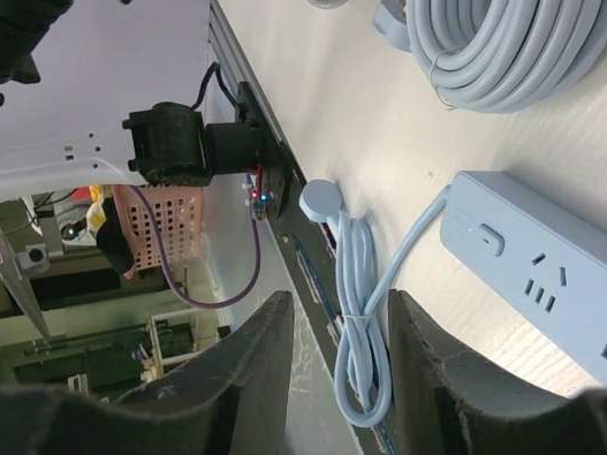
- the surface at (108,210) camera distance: 40.8 in
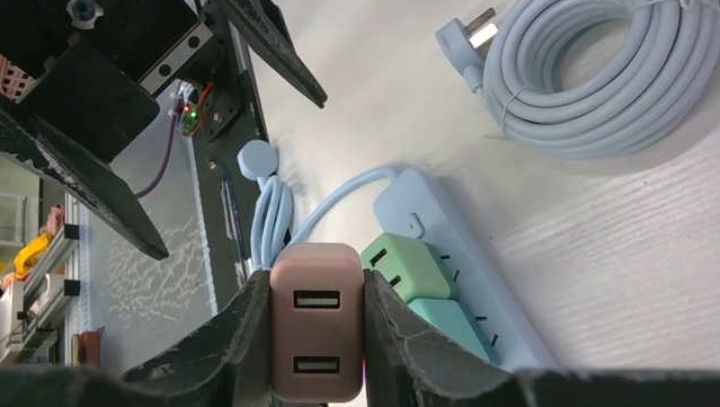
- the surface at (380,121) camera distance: 15.2 in
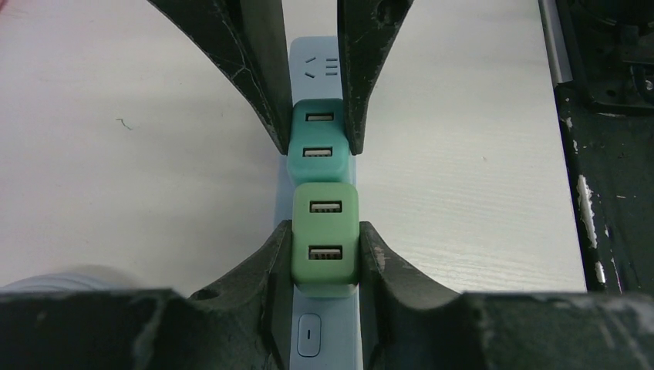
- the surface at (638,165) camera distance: 8.3 in
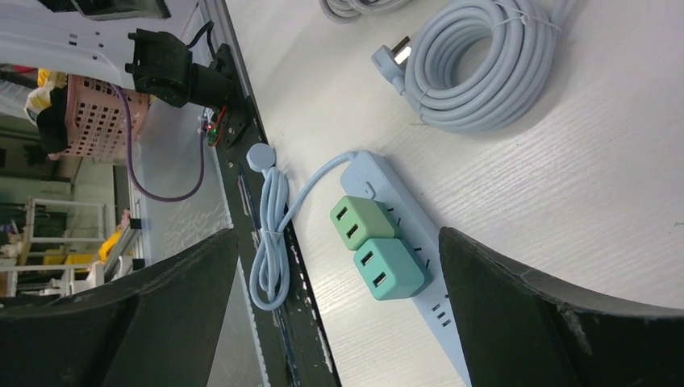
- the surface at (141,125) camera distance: 36.0 in
